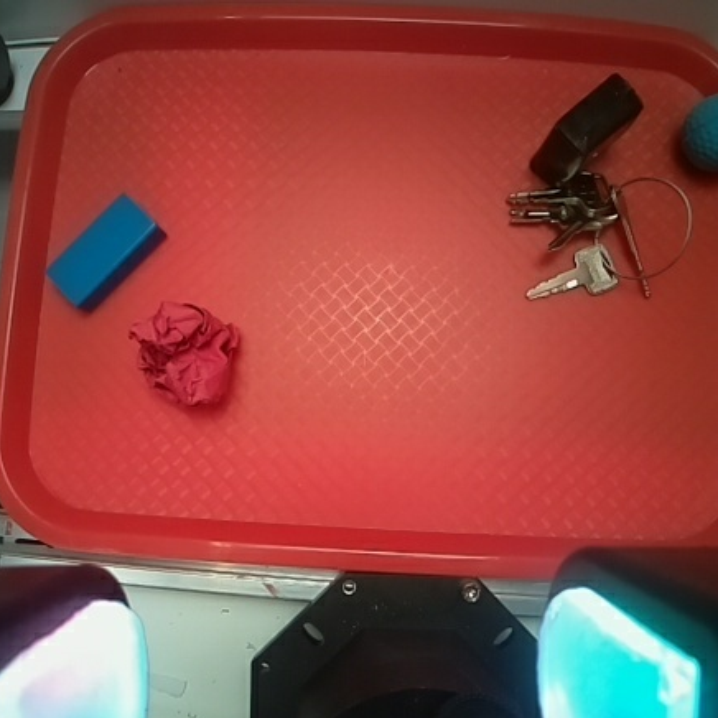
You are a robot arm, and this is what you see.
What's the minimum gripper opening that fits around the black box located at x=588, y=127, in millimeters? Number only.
23
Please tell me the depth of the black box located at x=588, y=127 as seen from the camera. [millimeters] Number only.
257
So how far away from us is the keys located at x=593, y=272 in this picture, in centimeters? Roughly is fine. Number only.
28
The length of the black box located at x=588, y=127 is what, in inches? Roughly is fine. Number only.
2
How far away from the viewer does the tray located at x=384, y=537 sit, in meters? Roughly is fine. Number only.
0.27
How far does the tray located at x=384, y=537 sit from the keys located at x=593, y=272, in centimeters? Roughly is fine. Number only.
18
